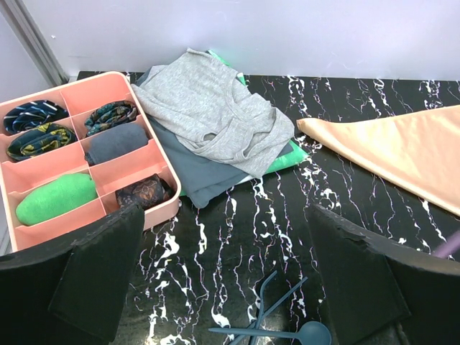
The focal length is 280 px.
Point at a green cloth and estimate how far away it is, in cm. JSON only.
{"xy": [69, 192], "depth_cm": 41.0}
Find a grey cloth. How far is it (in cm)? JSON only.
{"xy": [227, 125], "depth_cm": 52.6}
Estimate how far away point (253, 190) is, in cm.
52.5
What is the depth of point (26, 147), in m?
0.473
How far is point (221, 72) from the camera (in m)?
0.574
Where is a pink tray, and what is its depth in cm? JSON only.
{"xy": [83, 96], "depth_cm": 53.3}
